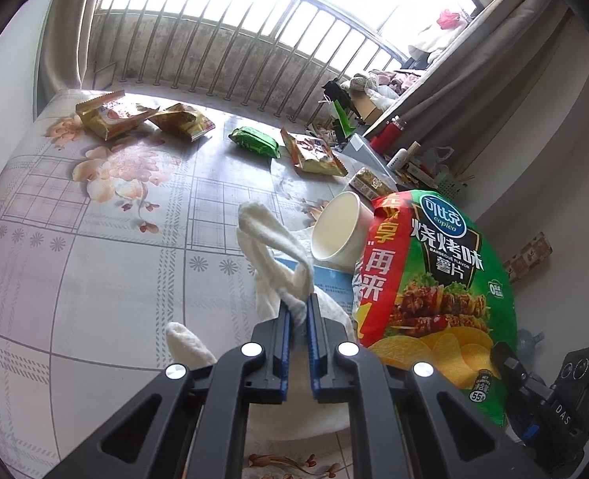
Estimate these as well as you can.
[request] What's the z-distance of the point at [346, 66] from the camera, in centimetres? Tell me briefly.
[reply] The point at [346, 66] lies at roughly 154.2 centimetres from the camera.
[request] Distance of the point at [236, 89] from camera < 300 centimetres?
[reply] Yes.
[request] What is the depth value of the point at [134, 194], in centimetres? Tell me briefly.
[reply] Looking through the camera, the point at [134, 194] is about 18.9 centimetres away.
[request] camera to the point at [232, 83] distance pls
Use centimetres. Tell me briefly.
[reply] The point at [232, 83] lies at roughly 152.6 centimetres from the camera.
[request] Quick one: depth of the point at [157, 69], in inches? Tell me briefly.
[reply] Along the camera's viewing axis, the point at [157, 69] is 49.1 inches out.
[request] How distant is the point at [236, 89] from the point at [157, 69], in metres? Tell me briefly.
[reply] The straight-line distance between the point at [157, 69] and the point at [236, 89] is 0.661 metres.
